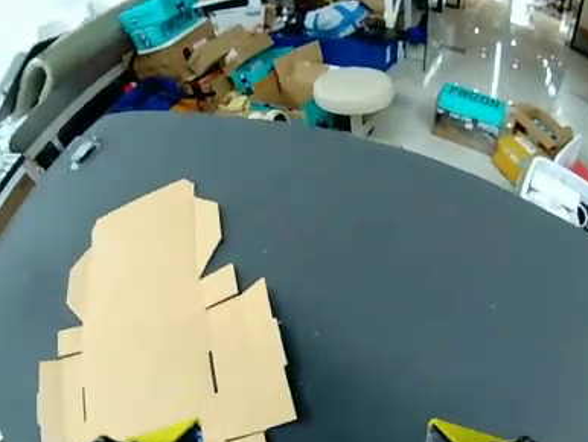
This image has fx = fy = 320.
What's the distance from my viewpoint to the blank located at (162, 331)? Answer in millimeters.
321 mm
For this image, determine the depth of the spot at pixel (175, 69). Answer in millimeters.
1728 mm
Depth of the spot at pixel (364, 343) from the viewer? Answer in millimeters.
273 mm
What's the distance from my viewpoint to the spot at pixel (402, 130)? Answer in millimeters.
1646 mm
delta depth the spot at pixel (431, 108) vs the spot at pixel (323, 301)? Answer in millimeters.
1457 mm
farther from camera: the spot at pixel (81, 131) than the spot at pixel (84, 203)?
yep
